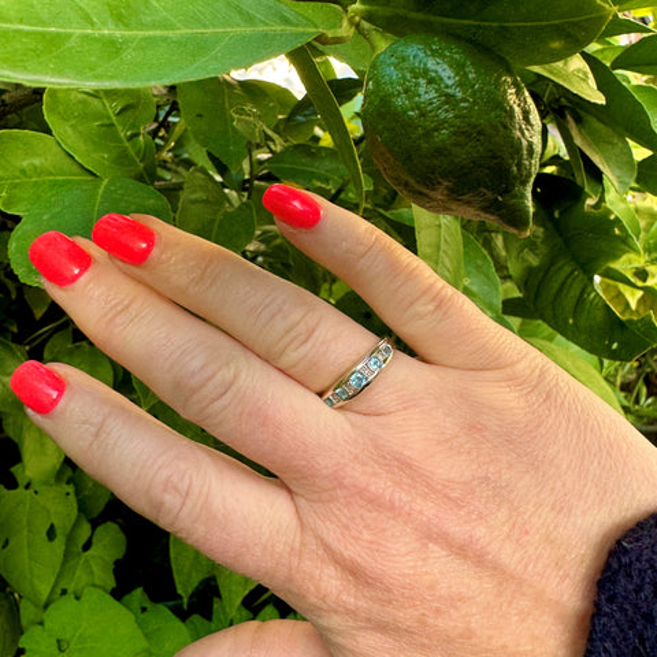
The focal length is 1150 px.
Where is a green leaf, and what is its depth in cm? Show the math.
Location: (575, 271)
Edge pixels: (538, 179), (611, 359)
Size in the image = √((611 − 538)² + (359 − 179)²) = 194 px
True size ≈ 6.1 cm
Depth = focal length × true size / size in the image = 1150 × 6.1 / 194 = 36.2 cm
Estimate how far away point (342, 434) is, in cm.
31.6
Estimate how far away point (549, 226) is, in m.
0.365
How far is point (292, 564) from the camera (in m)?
0.318
